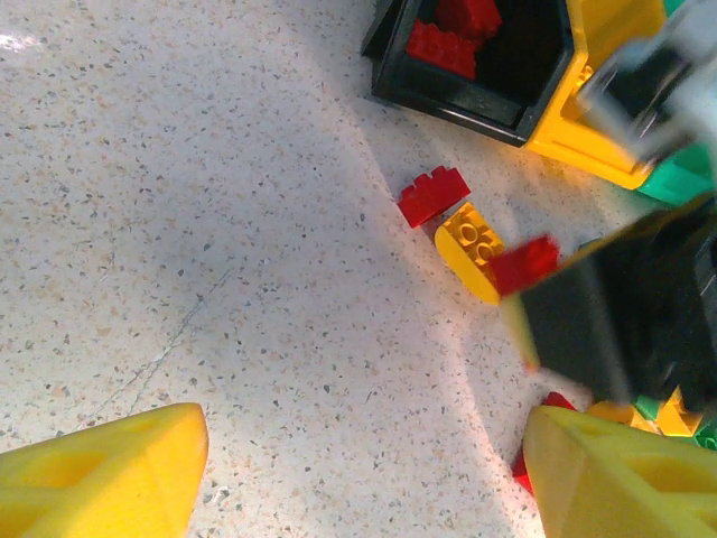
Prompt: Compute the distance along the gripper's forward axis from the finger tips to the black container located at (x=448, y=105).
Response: 23.5 centimeters

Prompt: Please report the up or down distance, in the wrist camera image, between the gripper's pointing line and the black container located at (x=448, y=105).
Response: up: 3.8 centimeters

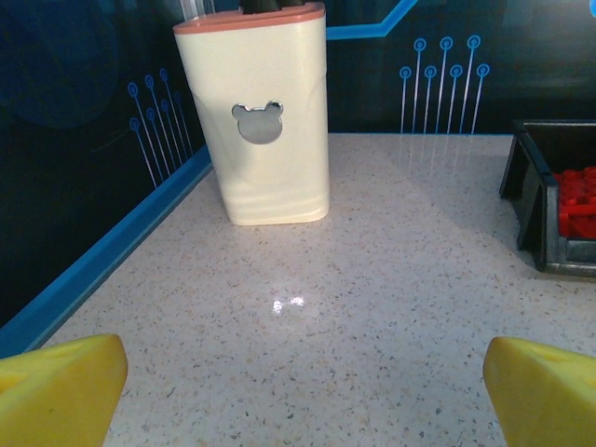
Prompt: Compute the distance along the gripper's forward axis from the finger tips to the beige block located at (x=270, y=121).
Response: 27.3 centimeters

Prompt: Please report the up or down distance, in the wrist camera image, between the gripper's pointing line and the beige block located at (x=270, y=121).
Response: up: 0.4 centimeters

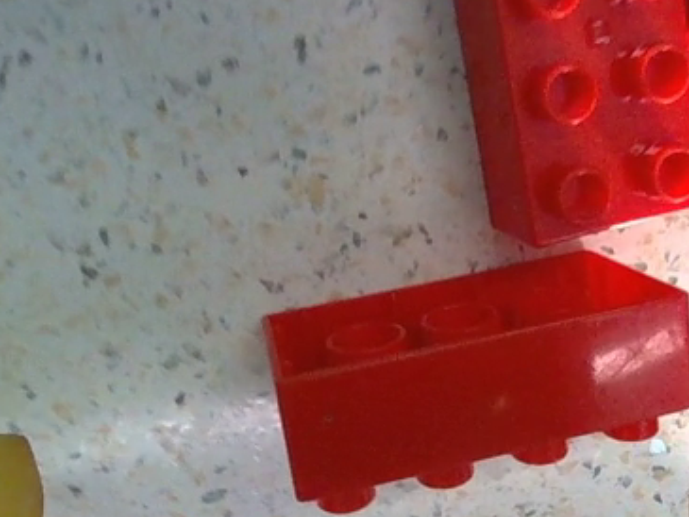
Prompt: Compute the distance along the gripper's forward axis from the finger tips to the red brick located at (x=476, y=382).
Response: 1.7 centimeters

